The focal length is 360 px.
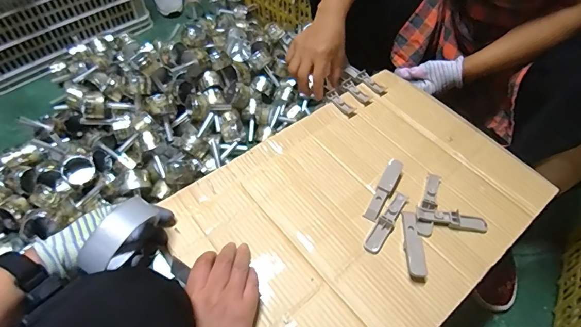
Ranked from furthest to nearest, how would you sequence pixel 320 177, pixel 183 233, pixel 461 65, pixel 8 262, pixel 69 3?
pixel 69 3 → pixel 461 65 → pixel 320 177 → pixel 183 233 → pixel 8 262

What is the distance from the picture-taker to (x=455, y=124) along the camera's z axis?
24.23 inches

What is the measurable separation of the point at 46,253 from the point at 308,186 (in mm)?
331

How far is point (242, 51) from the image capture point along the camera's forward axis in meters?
1.005

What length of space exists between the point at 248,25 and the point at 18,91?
2.261 ft

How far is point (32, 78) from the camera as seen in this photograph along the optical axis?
1.054m

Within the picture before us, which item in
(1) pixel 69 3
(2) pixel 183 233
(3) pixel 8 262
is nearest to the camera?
(3) pixel 8 262

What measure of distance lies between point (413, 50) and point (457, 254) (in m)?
0.473

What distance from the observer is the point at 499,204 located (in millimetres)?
533

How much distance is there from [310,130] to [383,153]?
0.399ft

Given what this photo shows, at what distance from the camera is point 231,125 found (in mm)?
891

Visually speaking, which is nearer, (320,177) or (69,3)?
(320,177)

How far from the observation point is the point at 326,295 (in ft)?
1.444

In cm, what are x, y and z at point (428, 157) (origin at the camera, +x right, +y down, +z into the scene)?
(21.6, -1.0, 57.0)

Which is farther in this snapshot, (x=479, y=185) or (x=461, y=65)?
(x=461, y=65)

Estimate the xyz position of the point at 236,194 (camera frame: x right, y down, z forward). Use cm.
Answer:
(-7.8, 4.4, 51.9)

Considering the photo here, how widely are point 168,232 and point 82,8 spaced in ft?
2.974

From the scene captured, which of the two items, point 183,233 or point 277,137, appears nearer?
point 183,233

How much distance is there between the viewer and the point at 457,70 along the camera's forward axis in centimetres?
68.5

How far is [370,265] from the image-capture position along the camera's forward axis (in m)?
0.466

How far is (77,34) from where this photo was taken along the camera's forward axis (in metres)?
1.070

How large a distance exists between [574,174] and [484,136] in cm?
16.0

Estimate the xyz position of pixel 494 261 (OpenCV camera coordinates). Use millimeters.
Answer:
(266, 127, 474)
